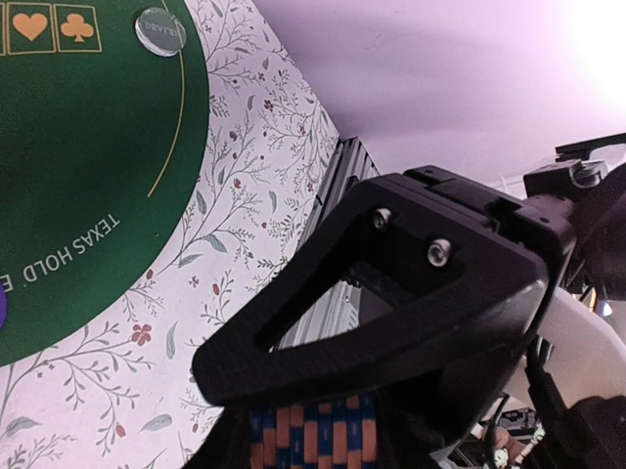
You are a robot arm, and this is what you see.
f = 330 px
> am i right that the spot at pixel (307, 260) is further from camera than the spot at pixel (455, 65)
No
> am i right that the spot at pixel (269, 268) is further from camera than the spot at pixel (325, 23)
No
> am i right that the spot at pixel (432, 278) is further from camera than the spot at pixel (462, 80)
No
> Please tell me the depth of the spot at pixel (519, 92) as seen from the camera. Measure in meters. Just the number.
0.508
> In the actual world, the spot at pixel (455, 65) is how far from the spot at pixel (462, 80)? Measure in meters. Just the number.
0.033
